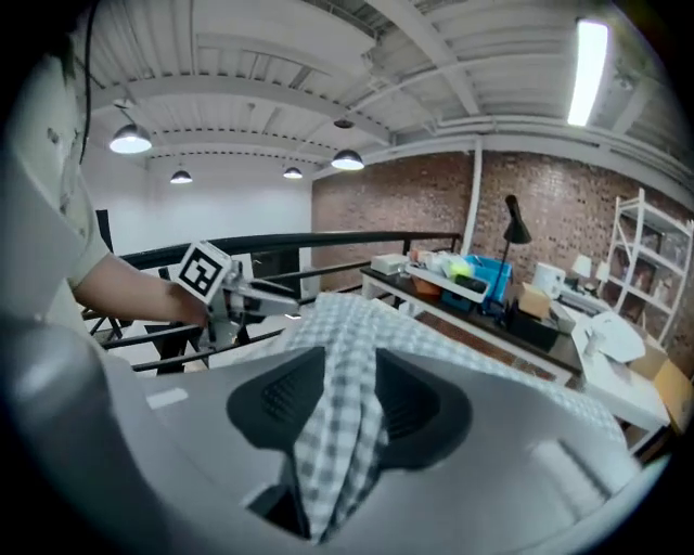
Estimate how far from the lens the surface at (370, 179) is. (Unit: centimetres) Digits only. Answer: 370.8
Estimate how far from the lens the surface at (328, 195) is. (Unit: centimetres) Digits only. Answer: 528.3
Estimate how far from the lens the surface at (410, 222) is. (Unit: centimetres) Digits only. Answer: 310.1
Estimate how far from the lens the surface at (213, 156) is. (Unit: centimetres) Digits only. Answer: 354.2
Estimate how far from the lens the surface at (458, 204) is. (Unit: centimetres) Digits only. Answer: 229.9
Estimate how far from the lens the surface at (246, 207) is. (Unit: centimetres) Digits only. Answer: 483.2
